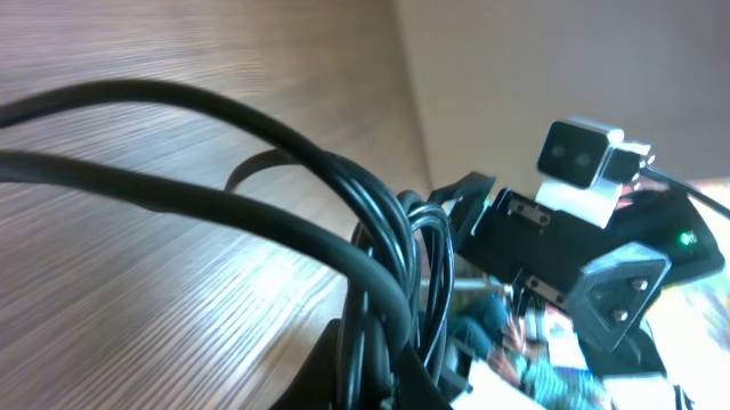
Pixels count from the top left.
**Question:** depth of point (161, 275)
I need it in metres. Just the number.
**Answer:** 0.287

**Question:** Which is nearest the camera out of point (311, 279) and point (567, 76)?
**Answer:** point (311, 279)

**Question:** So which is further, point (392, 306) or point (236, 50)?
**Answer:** point (236, 50)

